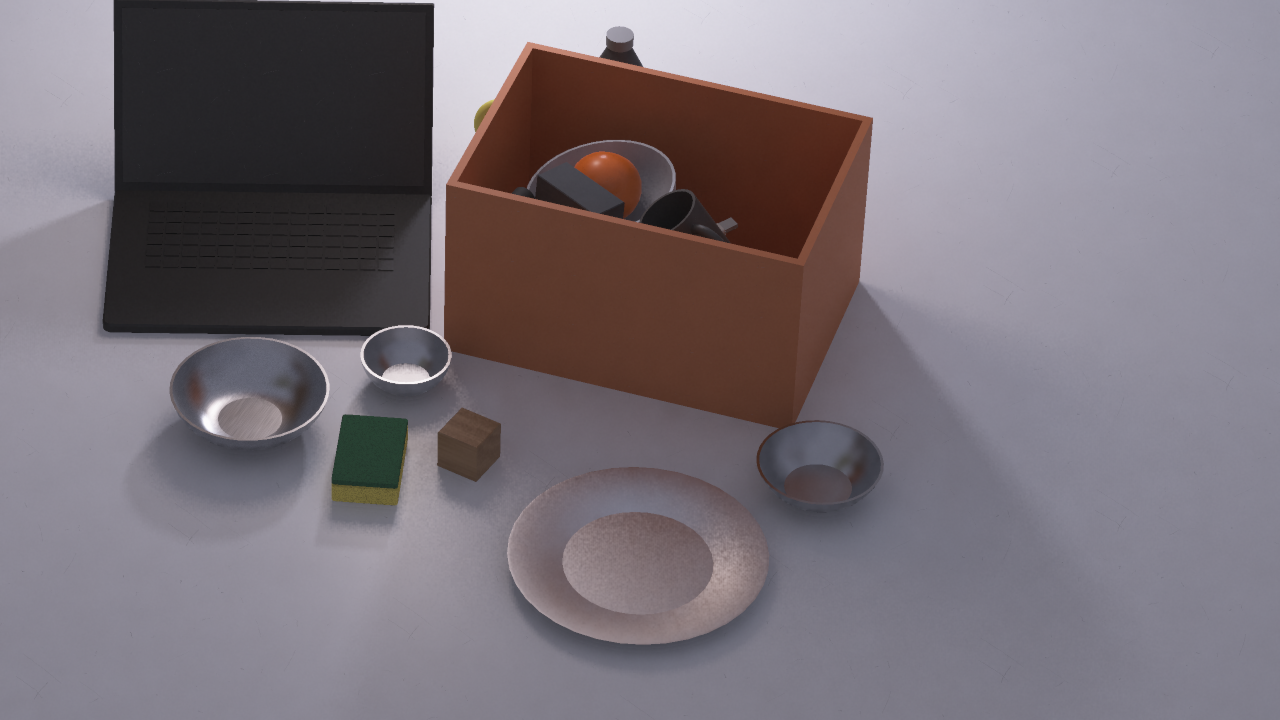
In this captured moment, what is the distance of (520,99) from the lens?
5216 mm

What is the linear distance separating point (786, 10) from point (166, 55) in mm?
767

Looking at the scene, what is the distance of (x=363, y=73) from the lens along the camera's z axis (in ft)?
17.44

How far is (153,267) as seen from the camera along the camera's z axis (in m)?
5.24

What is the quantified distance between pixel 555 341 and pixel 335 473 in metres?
0.29

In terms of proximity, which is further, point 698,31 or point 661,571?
point 698,31

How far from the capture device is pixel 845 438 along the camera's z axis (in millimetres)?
5050

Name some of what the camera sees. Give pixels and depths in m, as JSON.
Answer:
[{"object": "laptop", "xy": [271, 167], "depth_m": 5.340}]

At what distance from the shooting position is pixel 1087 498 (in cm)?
503.4

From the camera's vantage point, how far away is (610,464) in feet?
16.56

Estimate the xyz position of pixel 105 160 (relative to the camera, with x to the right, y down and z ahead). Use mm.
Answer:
(-584, -218, 5399)

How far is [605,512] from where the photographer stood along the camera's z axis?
4983 mm

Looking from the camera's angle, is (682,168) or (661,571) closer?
(661,571)

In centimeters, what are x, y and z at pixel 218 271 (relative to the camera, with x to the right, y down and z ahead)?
(-44.7, -9.4, 524.2)

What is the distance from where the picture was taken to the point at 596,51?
219.85 inches

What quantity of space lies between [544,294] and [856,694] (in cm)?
57.4

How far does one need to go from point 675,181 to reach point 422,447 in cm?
38.5

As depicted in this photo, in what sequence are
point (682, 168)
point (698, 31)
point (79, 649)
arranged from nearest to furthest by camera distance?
point (79, 649), point (682, 168), point (698, 31)
